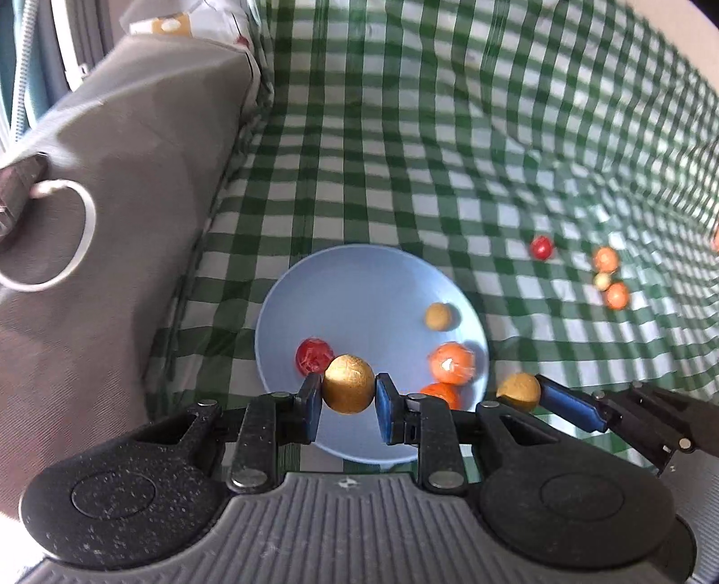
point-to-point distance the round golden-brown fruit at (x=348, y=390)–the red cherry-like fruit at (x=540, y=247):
14.3 inches
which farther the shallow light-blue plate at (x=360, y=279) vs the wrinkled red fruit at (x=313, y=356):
the shallow light-blue plate
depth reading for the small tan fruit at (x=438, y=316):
11.6 inches
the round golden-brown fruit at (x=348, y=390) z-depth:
5.2 inches
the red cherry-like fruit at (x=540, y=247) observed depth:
14.9 inches
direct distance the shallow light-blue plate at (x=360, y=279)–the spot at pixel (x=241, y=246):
4.9 inches
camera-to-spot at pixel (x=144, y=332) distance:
7.7 inches
